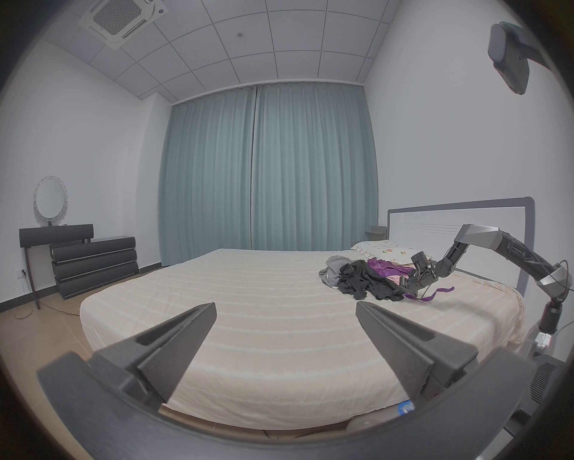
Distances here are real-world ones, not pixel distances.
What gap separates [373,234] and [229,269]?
1714 millimetres

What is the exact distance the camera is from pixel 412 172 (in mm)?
1154

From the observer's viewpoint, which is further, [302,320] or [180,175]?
[180,175]

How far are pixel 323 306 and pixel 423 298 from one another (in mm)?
439

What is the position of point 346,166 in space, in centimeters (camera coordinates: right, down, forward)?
(79.8, -84.5, 189.1)

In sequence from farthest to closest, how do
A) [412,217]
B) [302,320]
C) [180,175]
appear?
1. [180,175]
2. [412,217]
3. [302,320]

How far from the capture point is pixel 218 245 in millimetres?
2046

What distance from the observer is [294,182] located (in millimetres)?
1938

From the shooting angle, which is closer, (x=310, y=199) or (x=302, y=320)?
(x=302, y=320)

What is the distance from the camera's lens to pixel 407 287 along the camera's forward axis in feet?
1.54

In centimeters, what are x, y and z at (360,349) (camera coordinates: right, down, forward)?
(19.3, 31.1, 31.6)

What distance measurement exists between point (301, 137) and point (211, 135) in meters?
1.34

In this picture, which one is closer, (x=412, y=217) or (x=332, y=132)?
(x=412, y=217)

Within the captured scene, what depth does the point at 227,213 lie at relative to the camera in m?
2.01

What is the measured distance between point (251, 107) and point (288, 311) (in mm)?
2581

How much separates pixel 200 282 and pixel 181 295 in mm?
154

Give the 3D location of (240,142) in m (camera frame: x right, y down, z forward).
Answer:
(-0.636, -1.214, 1.944)

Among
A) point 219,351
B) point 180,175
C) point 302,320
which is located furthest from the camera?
point 180,175

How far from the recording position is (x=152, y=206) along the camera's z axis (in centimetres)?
198.5

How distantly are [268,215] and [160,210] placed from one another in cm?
182.1

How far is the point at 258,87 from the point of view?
1.87m

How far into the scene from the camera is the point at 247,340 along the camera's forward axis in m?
0.37

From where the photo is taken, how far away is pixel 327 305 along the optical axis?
1.826 feet
